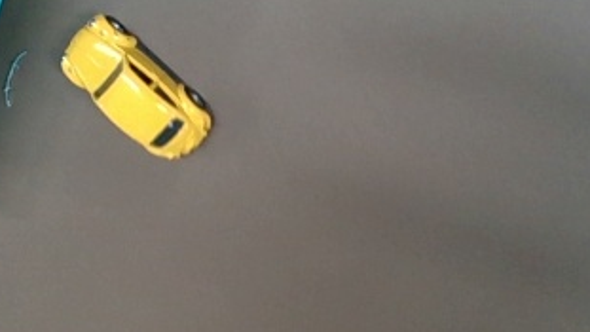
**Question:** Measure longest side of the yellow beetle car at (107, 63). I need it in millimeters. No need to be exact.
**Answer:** Lengthwise, the yellow beetle car at (107, 63) comes in at around 106 millimetres.

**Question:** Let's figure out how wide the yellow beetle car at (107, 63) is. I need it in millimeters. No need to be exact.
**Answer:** The yellow beetle car at (107, 63) measures 50 millimetres across.

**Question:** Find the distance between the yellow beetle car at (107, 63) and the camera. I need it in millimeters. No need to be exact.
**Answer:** From the lens, the yellow beetle car at (107, 63) is about 466 millimetres away.

